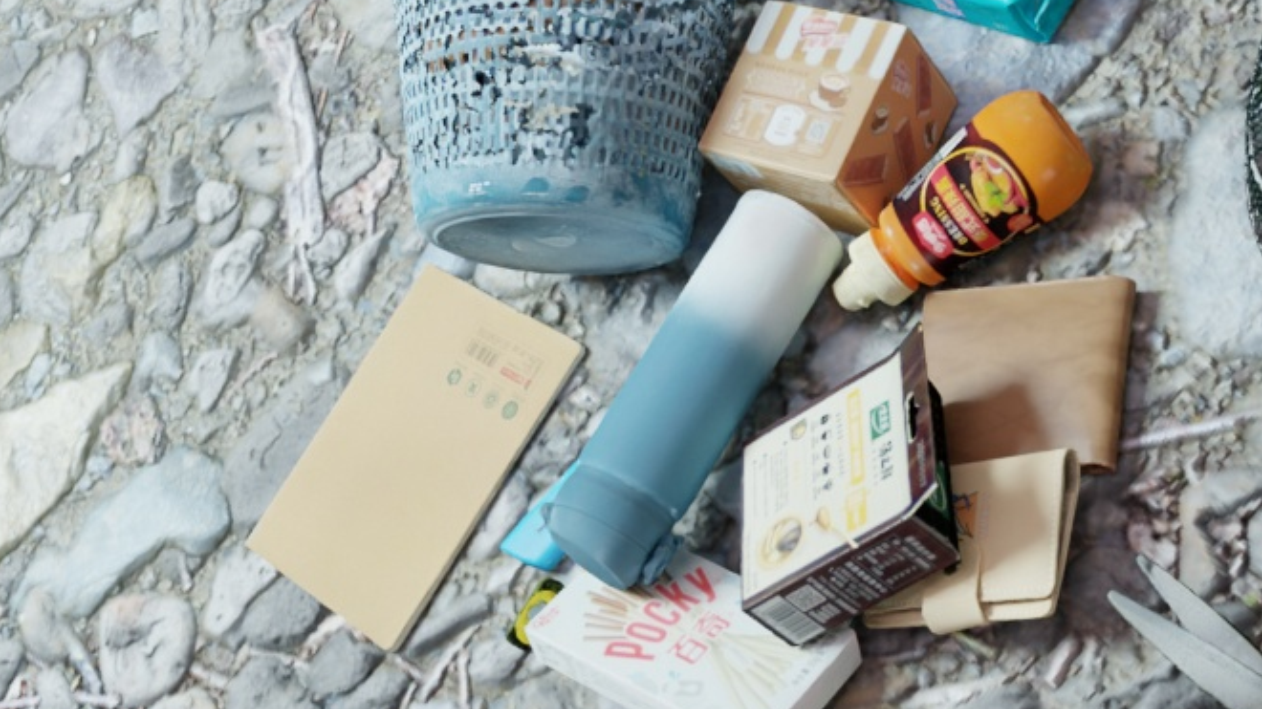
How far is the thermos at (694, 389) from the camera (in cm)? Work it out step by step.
Opposite edges: (800, 203), (589, 572)
Actual size across the line of sight: about 22.2 cm
Size in the image = sqrt((800 - 589)^2 + (572 - 203)^2) = 425 px
Focal length: about 1750 px
Depth = focal length * actual size / size in the image = 1750 * 22.2 / 425 = 91.4 cm
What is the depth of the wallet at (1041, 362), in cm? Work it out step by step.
Opposite edges: (927, 362), (1128, 362)
Actual size across the line of sight: about 10.1 cm
Size in the image = 1128 - 927 = 201 px
Depth = focal length * actual size / size in the image = 1750 * 10.1 / 201 = 87.9 cm
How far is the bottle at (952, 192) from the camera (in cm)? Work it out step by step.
Opposite edges: (839, 305), (1068, 123)
Actual size across the line of sight: about 15.2 cm
Size in the image = sqrt((1068 - 839)^2 + (305 - 123)^2) = 293 px
Depth = focal length * actual size / size in the image = 1750 * 15.2 / 293 = 90.8 cm
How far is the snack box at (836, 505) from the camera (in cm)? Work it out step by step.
Opposite edges: (918, 327), (791, 644)
Actual size across the line of sight: about 16.6 cm
Size in the image = sqrt((918 - 791)^2 + (644 - 327)^2) = 341 px
Depth = focal length * actual size / size in the image = 1750 * 16.6 / 341 = 85.2 cm
